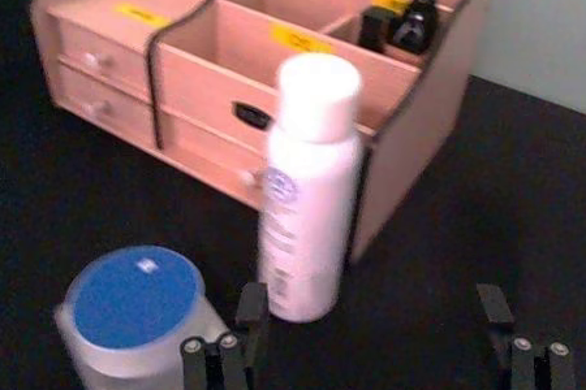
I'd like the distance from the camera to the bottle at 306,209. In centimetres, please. 23.1 centimetres.
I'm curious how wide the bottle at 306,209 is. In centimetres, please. 4.4 centimetres.
